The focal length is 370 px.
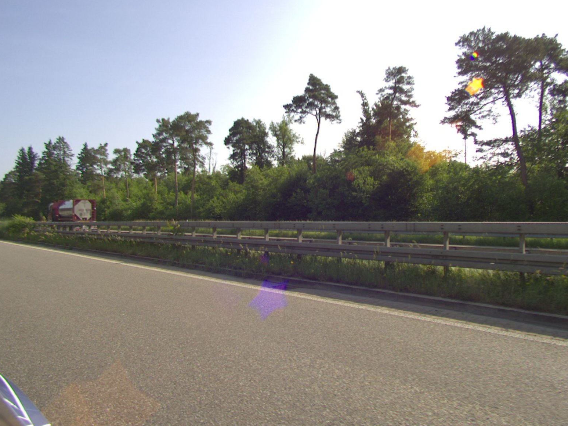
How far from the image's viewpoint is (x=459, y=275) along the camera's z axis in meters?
6.70

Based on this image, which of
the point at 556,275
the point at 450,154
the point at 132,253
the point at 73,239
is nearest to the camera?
the point at 556,275

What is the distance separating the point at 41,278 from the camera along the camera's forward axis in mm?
9612

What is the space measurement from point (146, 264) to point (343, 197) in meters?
27.9

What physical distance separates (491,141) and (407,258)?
1160 inches

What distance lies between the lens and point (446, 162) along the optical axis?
38.2 metres

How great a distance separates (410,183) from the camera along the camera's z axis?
1366 inches

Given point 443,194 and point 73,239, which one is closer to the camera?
point 73,239

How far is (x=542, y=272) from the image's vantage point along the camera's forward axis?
5204 mm

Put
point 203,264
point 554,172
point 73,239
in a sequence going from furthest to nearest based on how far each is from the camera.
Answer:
point 554,172, point 73,239, point 203,264

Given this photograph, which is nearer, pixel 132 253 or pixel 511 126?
pixel 132 253

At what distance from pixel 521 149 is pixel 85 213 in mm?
46001

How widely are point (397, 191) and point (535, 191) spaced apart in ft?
38.0

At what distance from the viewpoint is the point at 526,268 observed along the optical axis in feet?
19.0

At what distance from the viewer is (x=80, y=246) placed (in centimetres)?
1860

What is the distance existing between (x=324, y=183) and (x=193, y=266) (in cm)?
3042

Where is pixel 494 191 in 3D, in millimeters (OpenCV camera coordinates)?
(17202, -1718, 29013)

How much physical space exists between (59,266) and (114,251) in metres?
3.27

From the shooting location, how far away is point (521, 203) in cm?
2799

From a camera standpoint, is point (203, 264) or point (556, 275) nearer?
point (556, 275)

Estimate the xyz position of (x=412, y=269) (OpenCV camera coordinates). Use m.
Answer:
(2.49, 1.07, 6.99)

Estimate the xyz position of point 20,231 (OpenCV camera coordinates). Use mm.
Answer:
(-20984, 1466, 30467)

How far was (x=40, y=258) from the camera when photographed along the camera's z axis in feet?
49.0
